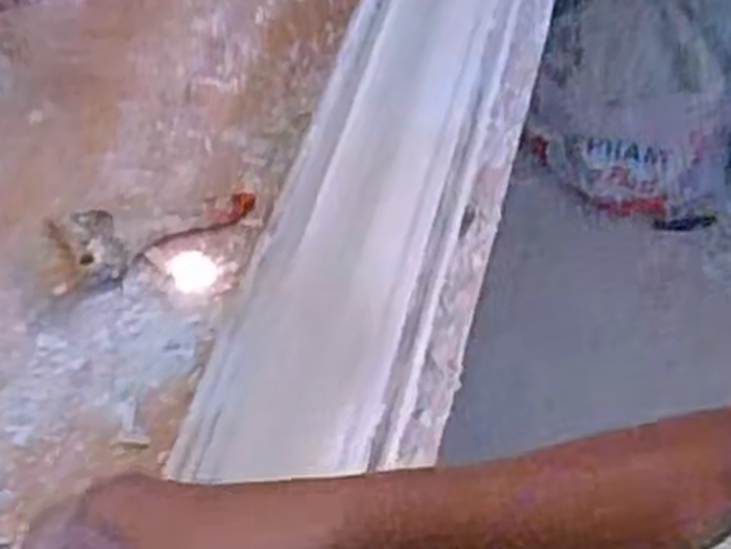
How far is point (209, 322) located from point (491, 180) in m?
0.264

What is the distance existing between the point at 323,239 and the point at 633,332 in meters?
1.379

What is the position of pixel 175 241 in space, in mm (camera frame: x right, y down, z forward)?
(-147, -26, 803)

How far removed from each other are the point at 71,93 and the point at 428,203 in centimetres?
30.6

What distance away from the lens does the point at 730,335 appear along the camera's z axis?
2062 mm

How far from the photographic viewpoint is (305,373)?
688 mm

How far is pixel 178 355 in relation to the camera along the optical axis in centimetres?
74.6

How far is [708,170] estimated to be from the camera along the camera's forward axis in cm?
196.0

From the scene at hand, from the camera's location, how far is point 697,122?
6.276 feet

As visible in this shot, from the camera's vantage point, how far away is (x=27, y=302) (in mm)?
732

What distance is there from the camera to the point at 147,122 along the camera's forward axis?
0.863m

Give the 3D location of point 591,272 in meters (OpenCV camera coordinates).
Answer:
(0.391, -0.005, 2.007)

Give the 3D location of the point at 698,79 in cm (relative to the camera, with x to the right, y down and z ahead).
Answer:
(53.6, -32.5, 188.3)

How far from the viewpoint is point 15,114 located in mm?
824

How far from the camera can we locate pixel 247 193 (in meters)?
0.840
